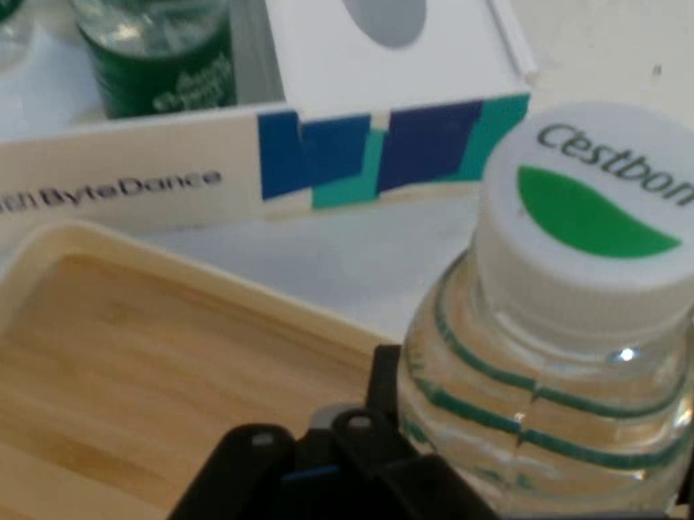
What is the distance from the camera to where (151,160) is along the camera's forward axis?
0.339 metres

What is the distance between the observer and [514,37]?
351 mm

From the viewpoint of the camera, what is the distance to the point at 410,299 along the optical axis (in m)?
0.375

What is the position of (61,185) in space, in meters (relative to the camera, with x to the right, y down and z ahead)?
(-0.118, -0.031, 0.341)

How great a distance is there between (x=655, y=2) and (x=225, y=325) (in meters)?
0.318

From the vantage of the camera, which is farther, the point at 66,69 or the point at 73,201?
the point at 66,69

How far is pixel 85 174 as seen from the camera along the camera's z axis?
338 mm

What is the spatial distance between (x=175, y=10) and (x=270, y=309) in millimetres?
133

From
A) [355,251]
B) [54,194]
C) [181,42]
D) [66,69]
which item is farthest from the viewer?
[66,69]

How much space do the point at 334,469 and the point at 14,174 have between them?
0.807 ft

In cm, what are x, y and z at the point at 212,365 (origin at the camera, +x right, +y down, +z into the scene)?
(-5.8, 4.6, 35.3)

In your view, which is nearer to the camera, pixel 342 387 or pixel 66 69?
pixel 342 387

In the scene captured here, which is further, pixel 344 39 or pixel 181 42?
pixel 344 39

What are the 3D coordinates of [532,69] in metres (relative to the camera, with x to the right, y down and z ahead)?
(0.079, -0.081, 0.343)

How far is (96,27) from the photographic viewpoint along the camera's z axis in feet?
1.005

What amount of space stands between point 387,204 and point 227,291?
0.091 meters

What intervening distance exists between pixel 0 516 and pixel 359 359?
153 millimetres

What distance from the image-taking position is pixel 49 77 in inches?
16.75

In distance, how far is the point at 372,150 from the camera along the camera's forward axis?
360mm

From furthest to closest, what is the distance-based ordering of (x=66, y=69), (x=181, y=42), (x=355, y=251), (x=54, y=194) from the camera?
(x=66, y=69), (x=355, y=251), (x=54, y=194), (x=181, y=42)

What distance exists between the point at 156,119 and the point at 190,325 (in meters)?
0.094

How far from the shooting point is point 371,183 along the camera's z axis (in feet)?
1.265

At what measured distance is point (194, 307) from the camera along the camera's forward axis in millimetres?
366
